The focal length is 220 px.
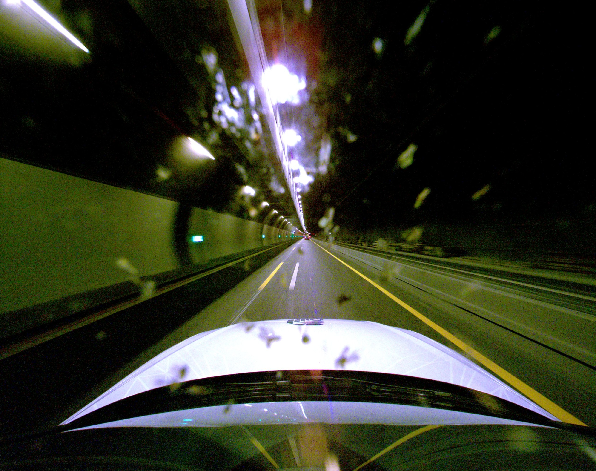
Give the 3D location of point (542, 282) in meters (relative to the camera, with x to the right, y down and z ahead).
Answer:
(7.59, 1.51, 7.03)

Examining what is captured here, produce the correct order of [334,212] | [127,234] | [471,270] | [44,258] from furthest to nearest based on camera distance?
[334,212] → [471,270] → [127,234] → [44,258]

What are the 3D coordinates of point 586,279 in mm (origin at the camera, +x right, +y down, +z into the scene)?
(9266, 1455, 7259)

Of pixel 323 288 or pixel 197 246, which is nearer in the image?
pixel 323 288

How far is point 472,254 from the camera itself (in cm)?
1416

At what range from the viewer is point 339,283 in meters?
7.06

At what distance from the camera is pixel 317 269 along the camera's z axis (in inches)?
402

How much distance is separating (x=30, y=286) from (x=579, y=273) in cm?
1650

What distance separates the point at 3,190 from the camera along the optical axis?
14.6ft

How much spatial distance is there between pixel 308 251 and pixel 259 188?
7712mm

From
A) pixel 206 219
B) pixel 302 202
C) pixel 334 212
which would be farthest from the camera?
pixel 334 212

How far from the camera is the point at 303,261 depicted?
1294cm

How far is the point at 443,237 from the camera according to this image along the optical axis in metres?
17.4

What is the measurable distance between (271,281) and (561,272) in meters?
11.1

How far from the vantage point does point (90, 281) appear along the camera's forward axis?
20.0 feet

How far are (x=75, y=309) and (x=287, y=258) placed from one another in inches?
454

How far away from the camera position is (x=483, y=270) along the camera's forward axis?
31.6ft

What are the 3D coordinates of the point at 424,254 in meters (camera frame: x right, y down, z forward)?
(9.58, 1.60, 17.42)

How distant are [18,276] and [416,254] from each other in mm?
20850

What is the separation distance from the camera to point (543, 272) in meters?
8.71

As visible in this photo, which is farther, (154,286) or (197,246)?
(197,246)

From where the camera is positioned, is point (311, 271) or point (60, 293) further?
point (311, 271)

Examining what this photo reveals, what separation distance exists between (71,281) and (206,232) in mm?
8295
